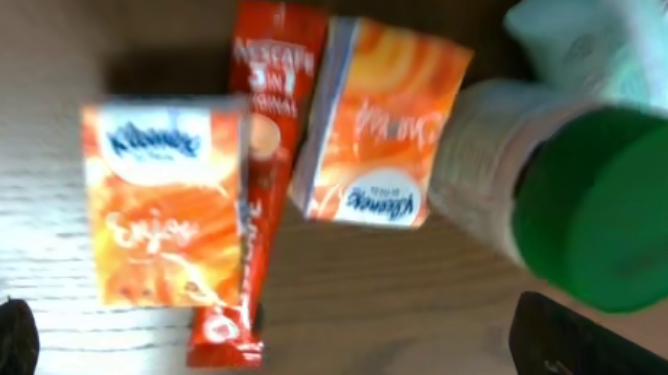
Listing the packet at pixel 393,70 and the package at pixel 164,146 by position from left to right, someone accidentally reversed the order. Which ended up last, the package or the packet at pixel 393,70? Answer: The package.
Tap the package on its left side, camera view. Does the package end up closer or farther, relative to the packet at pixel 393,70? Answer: Closer.
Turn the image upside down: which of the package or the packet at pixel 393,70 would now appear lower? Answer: The packet.
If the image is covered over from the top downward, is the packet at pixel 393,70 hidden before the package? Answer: Yes.
